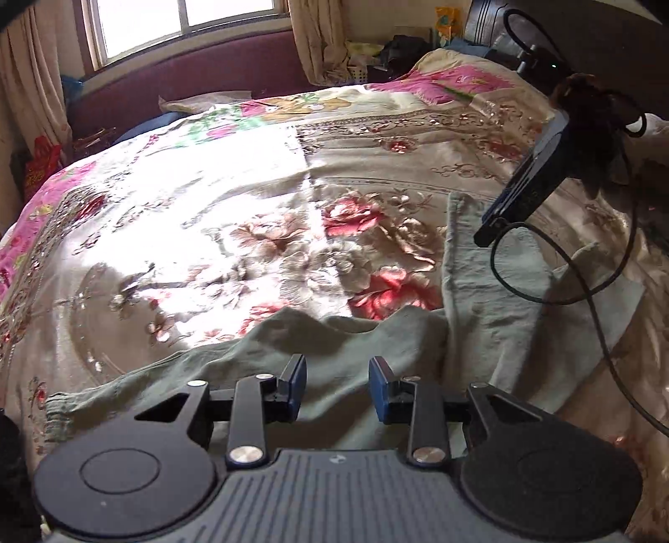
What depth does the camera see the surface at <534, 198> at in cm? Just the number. 18.2
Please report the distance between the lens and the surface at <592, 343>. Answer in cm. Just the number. 23.8
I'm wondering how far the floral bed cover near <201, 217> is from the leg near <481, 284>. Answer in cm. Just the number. 40.0
